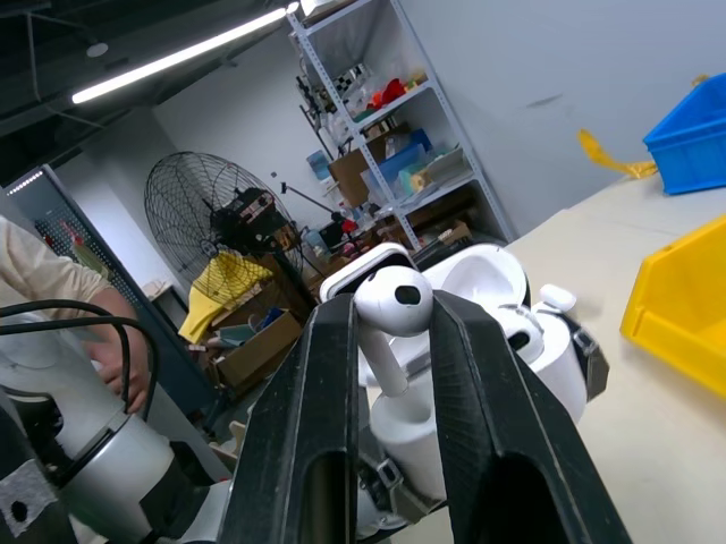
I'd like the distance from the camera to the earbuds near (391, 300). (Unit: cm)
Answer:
9.6
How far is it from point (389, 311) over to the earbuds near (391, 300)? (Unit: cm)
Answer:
0.2
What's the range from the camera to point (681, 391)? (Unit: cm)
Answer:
31.7
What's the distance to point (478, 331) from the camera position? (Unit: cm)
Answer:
7.5
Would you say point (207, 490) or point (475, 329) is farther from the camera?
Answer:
point (207, 490)
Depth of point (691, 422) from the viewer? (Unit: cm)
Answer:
29.4
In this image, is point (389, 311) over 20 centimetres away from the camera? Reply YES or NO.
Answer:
NO
